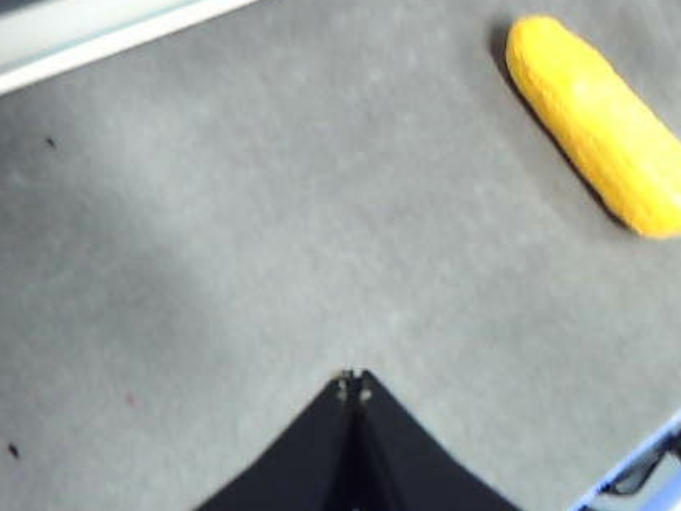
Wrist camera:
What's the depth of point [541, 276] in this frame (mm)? Its depth is about 362 mm.
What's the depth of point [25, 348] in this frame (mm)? Its depth is about 285 mm.
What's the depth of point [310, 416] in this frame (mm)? Its depth is about 110 mm.
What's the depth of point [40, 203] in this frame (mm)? Its depth is about 302 mm.
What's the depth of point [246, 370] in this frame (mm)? Its depth is about 307 mm.
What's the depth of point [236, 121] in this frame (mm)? Its depth is about 337 mm.
